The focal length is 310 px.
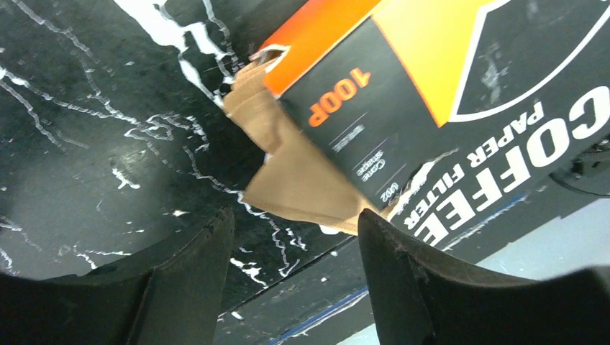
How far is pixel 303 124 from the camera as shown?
11.0cm

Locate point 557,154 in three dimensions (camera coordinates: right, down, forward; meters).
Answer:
(0.130, -0.011, 0.155)

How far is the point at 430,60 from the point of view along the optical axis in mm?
108

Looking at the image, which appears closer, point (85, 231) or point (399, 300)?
point (399, 300)

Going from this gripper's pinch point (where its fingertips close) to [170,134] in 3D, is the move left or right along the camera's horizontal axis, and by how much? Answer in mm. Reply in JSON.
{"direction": "left", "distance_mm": 63}

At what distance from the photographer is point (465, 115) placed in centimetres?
12.5

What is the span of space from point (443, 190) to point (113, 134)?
0.16 meters

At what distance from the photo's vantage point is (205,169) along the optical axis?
6.77 inches

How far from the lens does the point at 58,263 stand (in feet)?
0.60

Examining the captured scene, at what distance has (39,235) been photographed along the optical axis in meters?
0.17

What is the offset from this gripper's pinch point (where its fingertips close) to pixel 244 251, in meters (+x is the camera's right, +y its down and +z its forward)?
(-0.035, 0.035, 0.064)

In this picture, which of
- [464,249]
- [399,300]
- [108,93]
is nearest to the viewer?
[399,300]

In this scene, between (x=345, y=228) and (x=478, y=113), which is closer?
(x=478, y=113)

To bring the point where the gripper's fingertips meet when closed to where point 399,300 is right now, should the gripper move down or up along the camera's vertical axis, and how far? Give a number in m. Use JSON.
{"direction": "down", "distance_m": 0.018}

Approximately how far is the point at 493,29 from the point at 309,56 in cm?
6.5

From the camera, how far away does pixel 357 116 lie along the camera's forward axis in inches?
4.45

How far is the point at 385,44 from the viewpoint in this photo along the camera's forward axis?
0.333 ft

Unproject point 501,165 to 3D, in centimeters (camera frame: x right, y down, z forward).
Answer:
(9.8, -0.5, 14.9)

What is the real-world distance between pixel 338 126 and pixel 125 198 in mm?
127

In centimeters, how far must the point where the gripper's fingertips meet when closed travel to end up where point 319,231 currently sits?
7.5

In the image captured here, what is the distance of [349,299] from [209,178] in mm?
175

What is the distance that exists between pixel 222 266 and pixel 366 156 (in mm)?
73

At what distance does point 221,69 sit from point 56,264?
15.4 centimetres

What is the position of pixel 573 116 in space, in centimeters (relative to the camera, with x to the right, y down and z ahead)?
(12.7, -2.8, 14.3)

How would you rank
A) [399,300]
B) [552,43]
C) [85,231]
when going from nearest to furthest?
[399,300] → [552,43] → [85,231]

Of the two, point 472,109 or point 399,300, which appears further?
point 472,109

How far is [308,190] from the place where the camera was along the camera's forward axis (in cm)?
13.4
